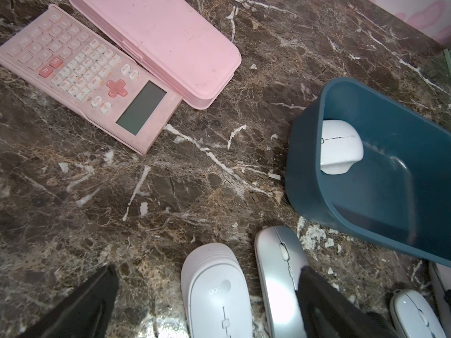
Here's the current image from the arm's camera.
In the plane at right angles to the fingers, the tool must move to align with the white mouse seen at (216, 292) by 0.9 cm right and 7.6 cm down.
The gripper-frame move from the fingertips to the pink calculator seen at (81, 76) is 12.2 cm left, 8.0 cm up and 14.4 cm forward.
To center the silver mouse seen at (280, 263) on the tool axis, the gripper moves 7.6 cm right and 8.0 cm down.
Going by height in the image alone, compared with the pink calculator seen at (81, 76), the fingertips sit lower.
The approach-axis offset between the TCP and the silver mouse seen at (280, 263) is 6.9 cm.
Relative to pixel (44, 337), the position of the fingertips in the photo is higher.
